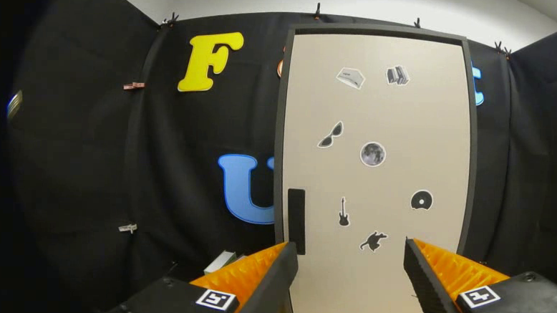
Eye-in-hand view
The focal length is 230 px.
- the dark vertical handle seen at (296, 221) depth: 407 mm.
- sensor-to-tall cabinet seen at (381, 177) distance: 372 mm.
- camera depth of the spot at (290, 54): 408 mm.
